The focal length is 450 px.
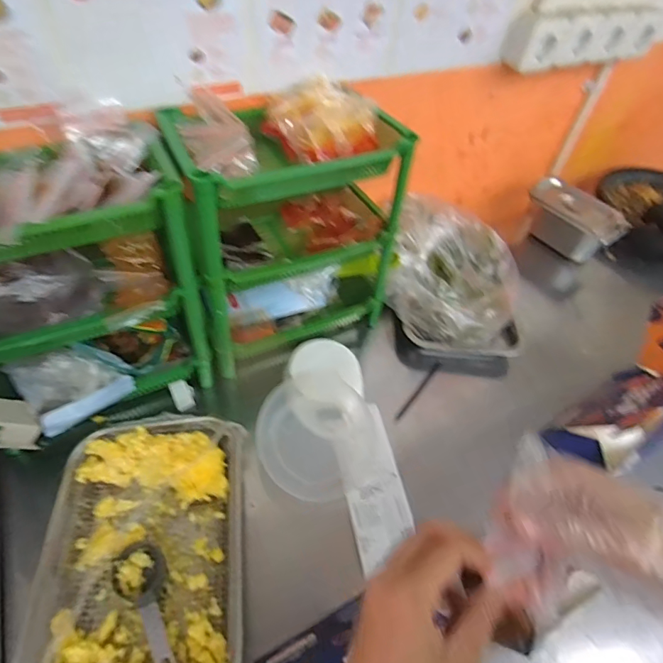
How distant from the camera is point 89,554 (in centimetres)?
51.6

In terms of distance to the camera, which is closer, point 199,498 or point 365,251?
point 199,498

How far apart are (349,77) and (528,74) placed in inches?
13.13

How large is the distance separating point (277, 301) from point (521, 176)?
684 mm

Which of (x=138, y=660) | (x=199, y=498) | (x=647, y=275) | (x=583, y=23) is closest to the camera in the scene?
(x=138, y=660)

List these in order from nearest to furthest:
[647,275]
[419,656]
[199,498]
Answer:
[419,656]
[199,498]
[647,275]

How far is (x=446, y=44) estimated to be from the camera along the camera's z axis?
0.67 meters

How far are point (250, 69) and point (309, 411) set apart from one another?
0.48m

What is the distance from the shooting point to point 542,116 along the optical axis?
2.922ft

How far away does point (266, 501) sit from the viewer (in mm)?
650

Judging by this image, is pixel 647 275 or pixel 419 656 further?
pixel 647 275

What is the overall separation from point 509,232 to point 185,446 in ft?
3.08

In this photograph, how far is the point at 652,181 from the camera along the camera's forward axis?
110.6cm

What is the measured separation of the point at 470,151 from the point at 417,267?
298 mm

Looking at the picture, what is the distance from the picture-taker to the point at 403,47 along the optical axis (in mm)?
640

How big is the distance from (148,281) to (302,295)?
25.3cm

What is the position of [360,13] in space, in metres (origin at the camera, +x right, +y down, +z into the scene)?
(0.039, -0.437, 0.573)

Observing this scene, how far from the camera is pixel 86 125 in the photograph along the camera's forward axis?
1.628 ft

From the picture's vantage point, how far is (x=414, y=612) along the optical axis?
262 millimetres

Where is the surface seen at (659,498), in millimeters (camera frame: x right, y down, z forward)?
(201, 101, 299)

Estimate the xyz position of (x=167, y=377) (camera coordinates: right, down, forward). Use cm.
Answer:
(-23.5, 6.3, 63.3)

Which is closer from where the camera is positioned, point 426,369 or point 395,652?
point 395,652

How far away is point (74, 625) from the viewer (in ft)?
1.56
